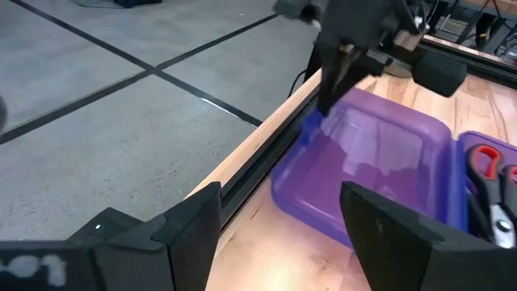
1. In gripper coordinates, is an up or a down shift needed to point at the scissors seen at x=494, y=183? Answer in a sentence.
In gripper coordinates, pointing straight at the scissors seen at x=494, y=183 requires the gripper to move down.
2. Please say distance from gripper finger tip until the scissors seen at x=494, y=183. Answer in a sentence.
The gap between the jaw tips and the scissors seen at x=494, y=183 is about 25.7 cm.
